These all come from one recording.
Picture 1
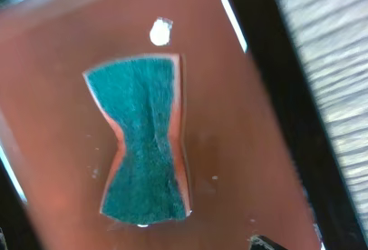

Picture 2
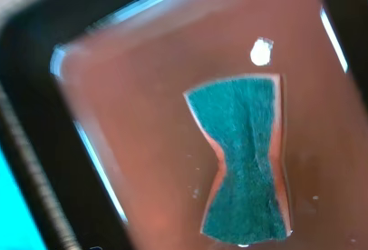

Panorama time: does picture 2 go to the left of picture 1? yes
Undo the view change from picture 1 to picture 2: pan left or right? right
